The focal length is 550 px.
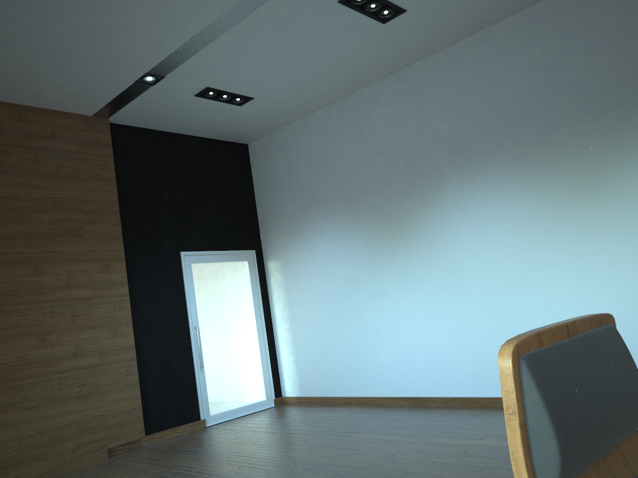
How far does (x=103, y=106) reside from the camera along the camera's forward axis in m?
5.97

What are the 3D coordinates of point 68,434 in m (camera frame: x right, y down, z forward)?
(-2.48, 1.68, 5.46)

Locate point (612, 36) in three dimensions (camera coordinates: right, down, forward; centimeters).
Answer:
(248, -193, 467)

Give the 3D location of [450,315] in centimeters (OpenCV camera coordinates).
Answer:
(138, 54, 581)

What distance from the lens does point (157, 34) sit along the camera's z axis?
15.4ft

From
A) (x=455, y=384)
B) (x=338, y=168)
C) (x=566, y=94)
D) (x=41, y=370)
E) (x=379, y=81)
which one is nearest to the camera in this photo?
(x=566, y=94)

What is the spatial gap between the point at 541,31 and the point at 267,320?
4.79 metres

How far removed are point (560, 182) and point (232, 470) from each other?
381 centimetres

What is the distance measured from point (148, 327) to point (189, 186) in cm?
190

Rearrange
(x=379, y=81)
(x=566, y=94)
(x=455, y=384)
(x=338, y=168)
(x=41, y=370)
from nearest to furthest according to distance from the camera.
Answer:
(x=566, y=94), (x=41, y=370), (x=455, y=384), (x=379, y=81), (x=338, y=168)

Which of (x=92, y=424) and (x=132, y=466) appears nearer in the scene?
(x=132, y=466)

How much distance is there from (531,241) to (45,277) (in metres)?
4.77

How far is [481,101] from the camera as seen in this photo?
5488mm

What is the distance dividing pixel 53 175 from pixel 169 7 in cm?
241

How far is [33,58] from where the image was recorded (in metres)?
4.80

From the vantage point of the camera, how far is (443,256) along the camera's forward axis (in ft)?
19.2

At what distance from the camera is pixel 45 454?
5278 millimetres

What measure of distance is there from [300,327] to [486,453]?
3.68 m

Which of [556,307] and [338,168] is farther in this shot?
[338,168]

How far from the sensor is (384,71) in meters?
6.13

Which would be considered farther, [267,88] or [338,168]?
[338,168]

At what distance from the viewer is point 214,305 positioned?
7104mm

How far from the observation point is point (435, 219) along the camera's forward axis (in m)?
5.89
